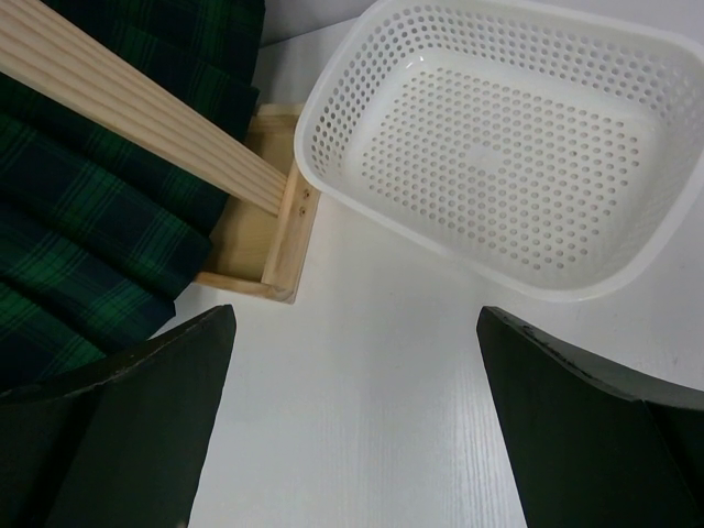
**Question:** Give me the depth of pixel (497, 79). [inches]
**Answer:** Around 17.6 inches.

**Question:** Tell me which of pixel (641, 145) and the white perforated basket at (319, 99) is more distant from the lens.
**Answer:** The white perforated basket at (319, 99).

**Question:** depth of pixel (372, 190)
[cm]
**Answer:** Around 48.7 centimetres.

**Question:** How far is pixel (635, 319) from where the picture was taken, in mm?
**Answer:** Around 379 millimetres.

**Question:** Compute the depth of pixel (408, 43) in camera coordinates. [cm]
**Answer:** Around 47.9 centimetres.

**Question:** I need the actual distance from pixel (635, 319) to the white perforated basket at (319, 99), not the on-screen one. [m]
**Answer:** Around 0.382 metres.

